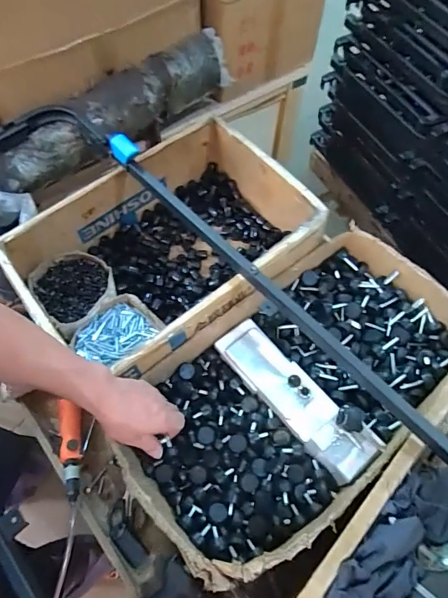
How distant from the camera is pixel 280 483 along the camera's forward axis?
0.650 metres

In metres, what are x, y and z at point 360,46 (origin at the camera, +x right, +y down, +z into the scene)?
(0.463, -0.860, 1.463)

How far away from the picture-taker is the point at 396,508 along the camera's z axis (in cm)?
54.1

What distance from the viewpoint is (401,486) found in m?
0.557

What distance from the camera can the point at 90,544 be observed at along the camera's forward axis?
1.118 metres

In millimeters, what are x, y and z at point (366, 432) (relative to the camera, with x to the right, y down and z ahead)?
(216, 204, 645)

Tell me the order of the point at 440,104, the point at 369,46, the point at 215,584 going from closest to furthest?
the point at 215,584 < the point at 440,104 < the point at 369,46

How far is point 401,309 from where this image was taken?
2.562 feet

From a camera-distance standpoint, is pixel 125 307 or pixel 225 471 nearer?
pixel 225 471

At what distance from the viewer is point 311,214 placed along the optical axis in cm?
79.2

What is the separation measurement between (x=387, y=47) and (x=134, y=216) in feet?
3.477

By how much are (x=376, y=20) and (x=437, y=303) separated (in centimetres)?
108.8

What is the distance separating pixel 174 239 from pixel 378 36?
104.5 cm

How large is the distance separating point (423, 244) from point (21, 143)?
130.1cm

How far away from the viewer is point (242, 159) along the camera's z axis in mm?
880

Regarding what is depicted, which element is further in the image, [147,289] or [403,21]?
[403,21]

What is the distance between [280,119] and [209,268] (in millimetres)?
763

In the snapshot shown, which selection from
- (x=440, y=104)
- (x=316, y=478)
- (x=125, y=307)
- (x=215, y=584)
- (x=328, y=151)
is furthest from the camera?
(x=328, y=151)

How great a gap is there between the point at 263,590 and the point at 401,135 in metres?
1.311

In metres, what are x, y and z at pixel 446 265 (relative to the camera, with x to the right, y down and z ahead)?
(0.755, -0.114, 1.459)

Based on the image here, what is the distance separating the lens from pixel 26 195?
2.656ft

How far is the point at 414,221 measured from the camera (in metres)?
1.485

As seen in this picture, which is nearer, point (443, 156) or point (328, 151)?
point (443, 156)
